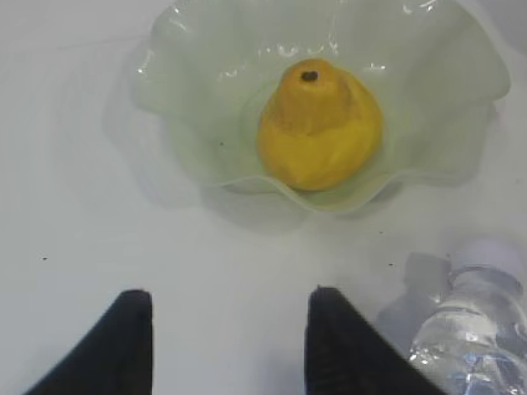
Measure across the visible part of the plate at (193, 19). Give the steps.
Actual size ≈ 20.9 cm
Edge pixels: (148, 44), (490, 119)
Size in the image = √((490 - 148)² + (119 - 44)²) = 350 px
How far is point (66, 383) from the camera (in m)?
0.084
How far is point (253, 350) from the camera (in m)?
0.317
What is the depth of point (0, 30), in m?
0.495
